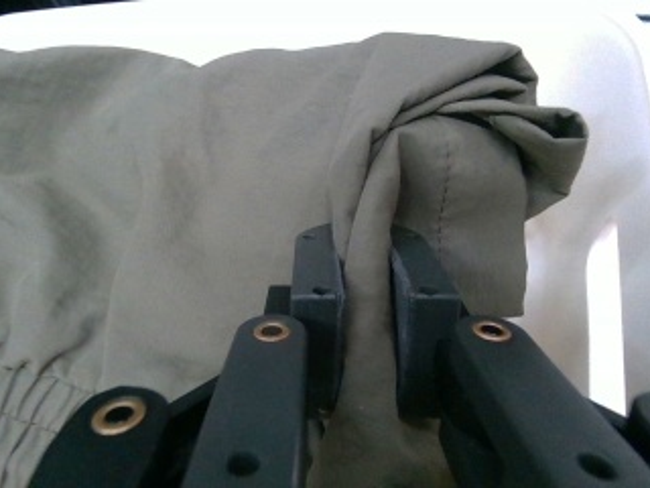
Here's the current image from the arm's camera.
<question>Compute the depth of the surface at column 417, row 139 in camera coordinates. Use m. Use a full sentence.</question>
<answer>Relative to the camera, the surface at column 417, row 139 sits at a depth of 0.093 metres.</answer>
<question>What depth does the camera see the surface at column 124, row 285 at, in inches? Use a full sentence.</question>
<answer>Looking through the camera, the surface at column 124, row 285 is about 5.7 inches away.</answer>
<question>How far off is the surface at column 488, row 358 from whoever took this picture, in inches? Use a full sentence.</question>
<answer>The camera is separated from the surface at column 488, row 358 by 2.5 inches.</answer>
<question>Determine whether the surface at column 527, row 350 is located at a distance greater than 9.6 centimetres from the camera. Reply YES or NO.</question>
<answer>NO.</answer>
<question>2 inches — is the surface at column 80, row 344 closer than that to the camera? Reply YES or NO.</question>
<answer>NO.</answer>
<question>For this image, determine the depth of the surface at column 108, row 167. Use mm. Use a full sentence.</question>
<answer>The estimated depth of the surface at column 108, row 167 from the camera is 170 millimetres.</answer>
